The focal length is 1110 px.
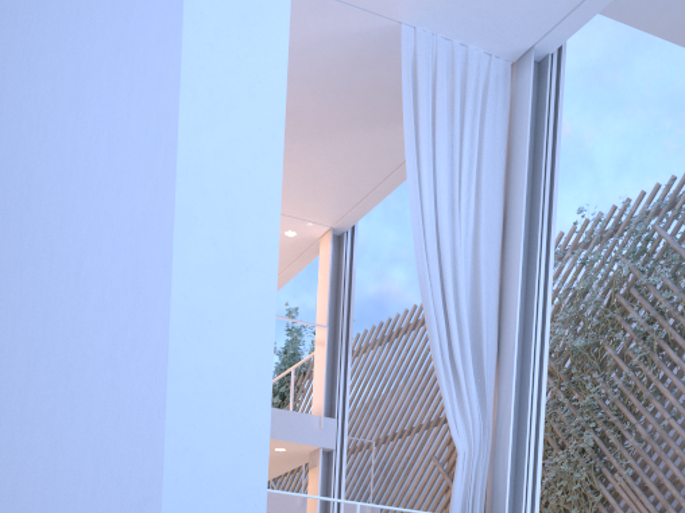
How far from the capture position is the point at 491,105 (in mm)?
5106

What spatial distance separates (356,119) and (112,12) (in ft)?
9.59

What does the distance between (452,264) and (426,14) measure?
2.87 feet

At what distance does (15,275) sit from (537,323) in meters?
2.05

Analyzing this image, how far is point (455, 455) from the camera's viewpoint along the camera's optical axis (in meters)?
7.94

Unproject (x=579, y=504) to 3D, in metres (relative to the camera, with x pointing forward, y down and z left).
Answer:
(6.68, 1.35, -1.41)

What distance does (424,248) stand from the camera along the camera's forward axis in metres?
4.74

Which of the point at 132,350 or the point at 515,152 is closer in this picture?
the point at 132,350

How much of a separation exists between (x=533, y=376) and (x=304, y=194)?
6.72ft

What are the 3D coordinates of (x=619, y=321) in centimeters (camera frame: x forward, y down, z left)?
(681, 34, -158)

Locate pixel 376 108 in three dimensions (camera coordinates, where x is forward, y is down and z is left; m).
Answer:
(5.57, -0.58, -0.15)

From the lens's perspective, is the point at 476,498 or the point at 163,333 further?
the point at 476,498

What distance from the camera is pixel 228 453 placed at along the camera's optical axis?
1.99 m

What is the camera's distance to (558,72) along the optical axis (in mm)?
5150

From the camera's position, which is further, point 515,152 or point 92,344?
point 515,152

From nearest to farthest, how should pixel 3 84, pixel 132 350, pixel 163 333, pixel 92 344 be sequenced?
pixel 163 333 → pixel 132 350 → pixel 92 344 → pixel 3 84

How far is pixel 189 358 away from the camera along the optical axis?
2.02 meters

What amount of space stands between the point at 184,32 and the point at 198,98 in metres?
0.10

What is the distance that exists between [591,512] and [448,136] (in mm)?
2600

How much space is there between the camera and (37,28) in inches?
149

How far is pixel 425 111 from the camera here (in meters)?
4.95

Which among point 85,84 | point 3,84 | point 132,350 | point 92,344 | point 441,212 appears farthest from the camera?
point 441,212

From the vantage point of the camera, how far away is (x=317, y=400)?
6395 mm
